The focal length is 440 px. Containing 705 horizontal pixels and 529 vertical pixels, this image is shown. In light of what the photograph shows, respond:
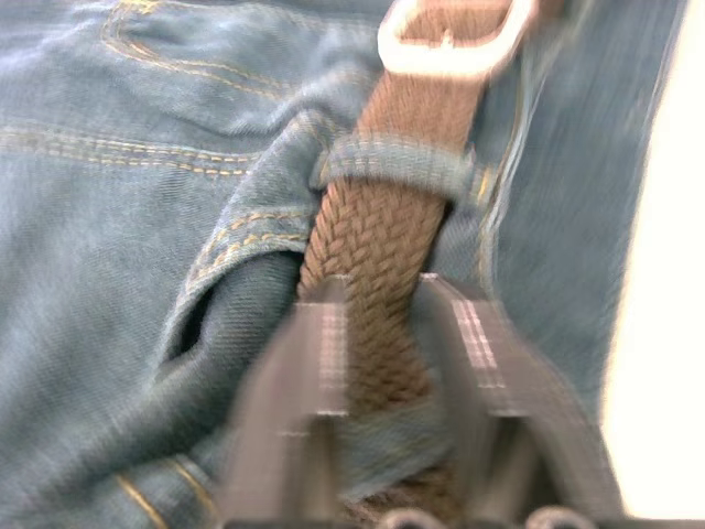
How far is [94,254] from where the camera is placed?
0.125m

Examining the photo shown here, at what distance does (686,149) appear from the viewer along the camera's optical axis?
0.131m

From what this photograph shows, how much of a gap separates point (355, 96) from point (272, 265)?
0.228 ft

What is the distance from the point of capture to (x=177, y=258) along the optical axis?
12.3 cm

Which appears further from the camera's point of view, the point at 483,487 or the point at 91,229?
the point at 91,229

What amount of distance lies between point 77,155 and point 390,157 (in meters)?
0.105

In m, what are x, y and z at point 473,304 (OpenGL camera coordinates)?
(0.022, -0.008, -0.082)

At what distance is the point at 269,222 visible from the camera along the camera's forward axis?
0.111 metres

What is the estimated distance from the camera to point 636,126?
137 millimetres

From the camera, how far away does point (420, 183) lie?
4.32 inches

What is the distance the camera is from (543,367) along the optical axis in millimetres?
71

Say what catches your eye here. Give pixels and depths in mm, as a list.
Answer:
- belt (380, 220): 107 mm
- buckle (447, 41): 135 mm

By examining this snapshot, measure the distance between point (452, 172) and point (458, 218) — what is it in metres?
0.012

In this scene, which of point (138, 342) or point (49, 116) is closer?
point (138, 342)

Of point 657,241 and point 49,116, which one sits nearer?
point 657,241

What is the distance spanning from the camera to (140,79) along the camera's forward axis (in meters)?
0.155

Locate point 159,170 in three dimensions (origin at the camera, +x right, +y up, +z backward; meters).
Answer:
(-0.062, 0.030, -0.138)

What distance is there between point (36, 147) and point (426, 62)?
12.9 cm
